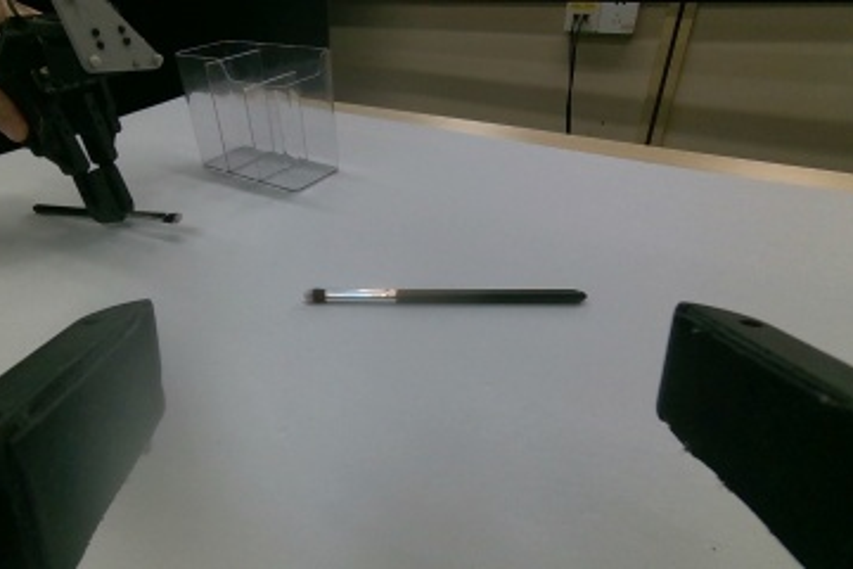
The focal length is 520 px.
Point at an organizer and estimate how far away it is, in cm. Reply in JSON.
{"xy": [257, 84], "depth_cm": 38.3}
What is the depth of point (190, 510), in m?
0.192
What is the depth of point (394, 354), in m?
0.255
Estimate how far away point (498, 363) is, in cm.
24.4
